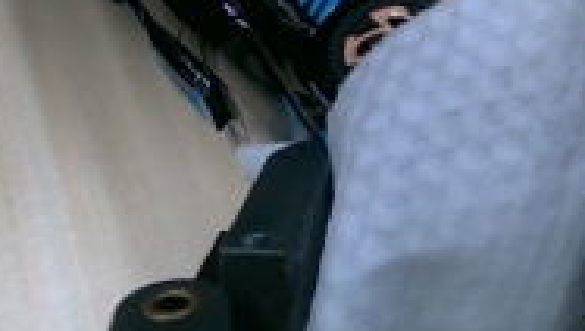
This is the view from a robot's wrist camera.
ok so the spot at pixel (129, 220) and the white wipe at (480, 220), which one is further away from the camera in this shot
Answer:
the spot at pixel (129, 220)
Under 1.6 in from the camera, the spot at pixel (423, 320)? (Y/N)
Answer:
N
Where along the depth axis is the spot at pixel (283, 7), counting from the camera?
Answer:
5.0 in
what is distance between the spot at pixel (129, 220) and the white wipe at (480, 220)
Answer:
3.9 in
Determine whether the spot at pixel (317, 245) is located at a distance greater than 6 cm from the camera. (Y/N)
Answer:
Y
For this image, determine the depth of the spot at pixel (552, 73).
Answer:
3.0 in
